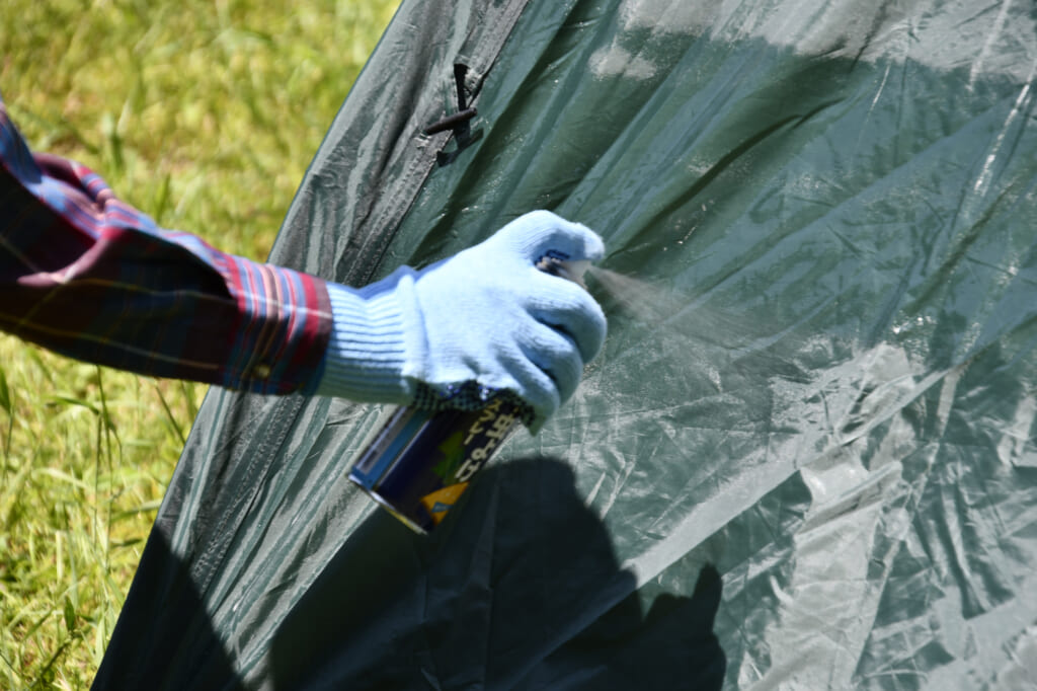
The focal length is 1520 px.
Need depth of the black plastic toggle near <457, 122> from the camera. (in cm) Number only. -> 103.1
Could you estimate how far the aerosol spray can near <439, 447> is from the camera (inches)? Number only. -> 35.7
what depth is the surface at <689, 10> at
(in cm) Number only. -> 98.4
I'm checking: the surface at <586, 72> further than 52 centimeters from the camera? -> Yes
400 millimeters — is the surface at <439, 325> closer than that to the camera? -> No
